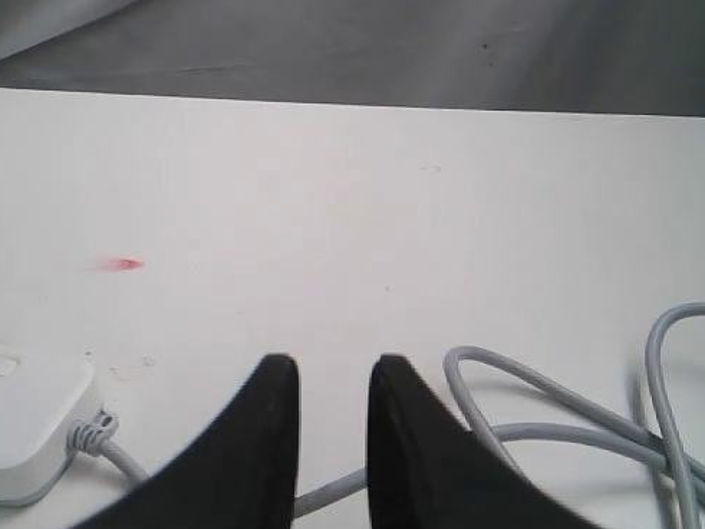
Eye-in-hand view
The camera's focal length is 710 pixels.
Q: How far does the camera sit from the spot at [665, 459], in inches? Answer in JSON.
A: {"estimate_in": 13.1}
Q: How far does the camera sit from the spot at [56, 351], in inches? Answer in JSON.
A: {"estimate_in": 15.4}
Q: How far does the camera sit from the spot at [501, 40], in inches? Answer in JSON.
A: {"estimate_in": 46.9}
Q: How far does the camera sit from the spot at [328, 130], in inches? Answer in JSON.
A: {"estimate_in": 24.9}
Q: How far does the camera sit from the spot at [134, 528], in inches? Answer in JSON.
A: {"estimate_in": 2.5}
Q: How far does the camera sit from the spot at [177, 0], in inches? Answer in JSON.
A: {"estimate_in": 45.9}
